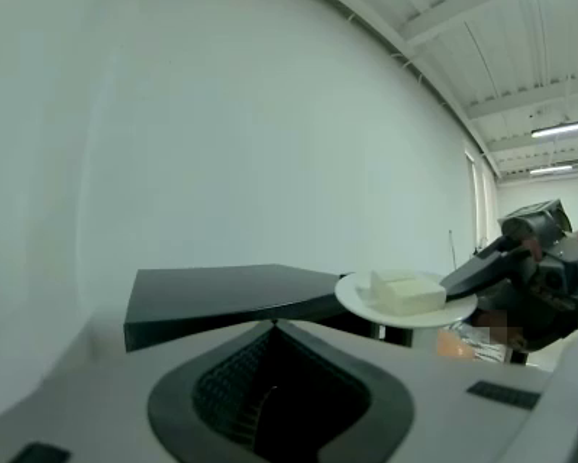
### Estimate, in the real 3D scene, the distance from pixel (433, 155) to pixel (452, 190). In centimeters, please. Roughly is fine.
62cm

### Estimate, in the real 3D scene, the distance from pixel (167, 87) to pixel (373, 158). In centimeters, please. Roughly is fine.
113cm

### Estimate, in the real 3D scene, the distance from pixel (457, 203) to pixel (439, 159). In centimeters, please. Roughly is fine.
67cm

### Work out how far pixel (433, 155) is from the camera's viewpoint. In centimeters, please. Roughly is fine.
190cm

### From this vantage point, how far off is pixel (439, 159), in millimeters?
1999mm

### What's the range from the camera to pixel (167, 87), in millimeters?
593mm

